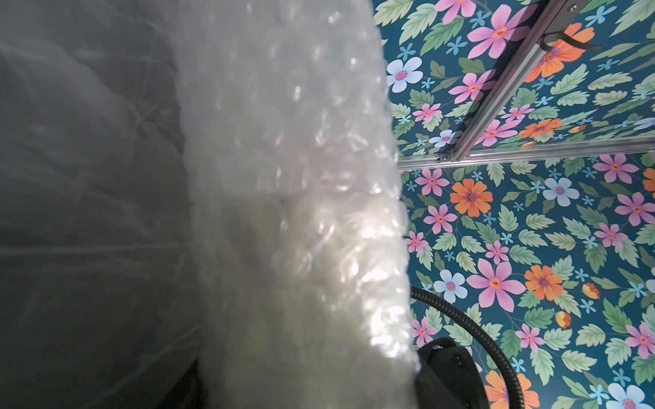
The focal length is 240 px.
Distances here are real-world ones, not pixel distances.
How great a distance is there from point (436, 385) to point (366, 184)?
6.1 cm

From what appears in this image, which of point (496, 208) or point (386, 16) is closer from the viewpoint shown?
point (386, 16)

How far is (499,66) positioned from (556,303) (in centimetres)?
59.7

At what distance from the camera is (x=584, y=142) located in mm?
732

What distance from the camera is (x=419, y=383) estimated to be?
0.235 ft

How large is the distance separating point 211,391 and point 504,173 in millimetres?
919

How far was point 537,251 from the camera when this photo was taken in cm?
70.4

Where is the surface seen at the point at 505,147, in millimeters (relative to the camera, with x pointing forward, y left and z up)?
(753, -534, 162)

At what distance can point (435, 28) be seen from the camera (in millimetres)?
412

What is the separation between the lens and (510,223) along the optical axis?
28.79 inches

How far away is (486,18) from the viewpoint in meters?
0.40

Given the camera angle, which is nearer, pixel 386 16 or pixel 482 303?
pixel 386 16

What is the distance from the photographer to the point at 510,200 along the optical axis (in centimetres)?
74.7

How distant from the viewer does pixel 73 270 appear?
0.191 feet

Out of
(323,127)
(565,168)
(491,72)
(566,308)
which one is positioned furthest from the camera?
(565,168)

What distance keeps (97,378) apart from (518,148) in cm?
96.4

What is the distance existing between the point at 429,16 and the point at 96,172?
1.597 ft

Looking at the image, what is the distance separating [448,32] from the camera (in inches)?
16.54

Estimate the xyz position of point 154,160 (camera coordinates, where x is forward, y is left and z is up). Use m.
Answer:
(0.084, 0.064, 0.015)

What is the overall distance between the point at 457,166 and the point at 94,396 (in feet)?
2.89

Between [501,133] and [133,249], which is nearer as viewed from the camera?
[133,249]

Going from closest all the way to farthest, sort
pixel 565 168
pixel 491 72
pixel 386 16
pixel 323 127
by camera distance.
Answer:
pixel 323 127 → pixel 386 16 → pixel 491 72 → pixel 565 168

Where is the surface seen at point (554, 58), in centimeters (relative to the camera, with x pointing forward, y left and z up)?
(46.5, -41.5, 25.1)
